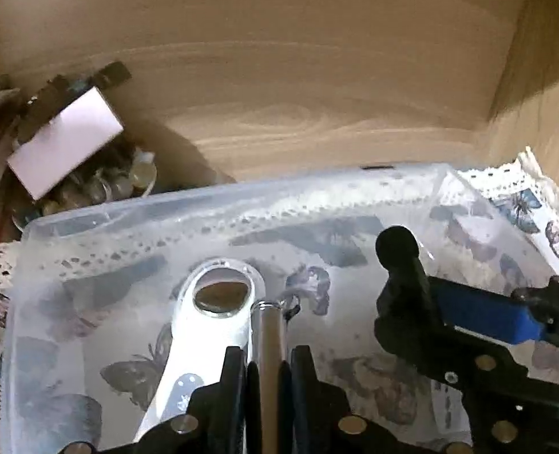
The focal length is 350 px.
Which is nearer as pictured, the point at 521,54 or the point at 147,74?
the point at 147,74

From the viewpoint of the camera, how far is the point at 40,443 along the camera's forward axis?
0.378ft

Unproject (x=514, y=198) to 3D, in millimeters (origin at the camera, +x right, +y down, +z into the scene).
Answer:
(268, -41, 338)

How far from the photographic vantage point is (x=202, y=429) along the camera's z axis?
0.233 feet

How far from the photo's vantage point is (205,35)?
0.773 ft

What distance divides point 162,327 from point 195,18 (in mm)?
217

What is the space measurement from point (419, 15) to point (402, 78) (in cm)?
7.1

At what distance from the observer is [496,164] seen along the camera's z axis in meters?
0.39

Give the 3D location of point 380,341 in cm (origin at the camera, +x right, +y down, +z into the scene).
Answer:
(4.0, 4.4, 12.9)

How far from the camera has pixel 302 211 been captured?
0.891ft

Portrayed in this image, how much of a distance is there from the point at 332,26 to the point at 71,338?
11.85 inches

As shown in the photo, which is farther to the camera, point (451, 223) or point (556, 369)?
point (451, 223)

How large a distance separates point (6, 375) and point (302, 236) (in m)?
0.21

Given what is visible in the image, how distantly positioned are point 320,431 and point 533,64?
1.463 feet

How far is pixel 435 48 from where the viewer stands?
12.13 inches

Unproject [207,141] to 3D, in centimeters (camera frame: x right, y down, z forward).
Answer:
(-6.2, -7.5, 29.5)

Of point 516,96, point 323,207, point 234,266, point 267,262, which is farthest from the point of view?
point 516,96

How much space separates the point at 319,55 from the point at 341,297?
0.20 meters

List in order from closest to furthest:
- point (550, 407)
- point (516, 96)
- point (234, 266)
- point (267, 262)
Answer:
1. point (550, 407)
2. point (234, 266)
3. point (267, 262)
4. point (516, 96)

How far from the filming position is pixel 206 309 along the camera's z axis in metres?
0.15

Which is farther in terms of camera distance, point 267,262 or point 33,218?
point 267,262

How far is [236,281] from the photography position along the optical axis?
0.550ft

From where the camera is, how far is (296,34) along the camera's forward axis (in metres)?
0.26
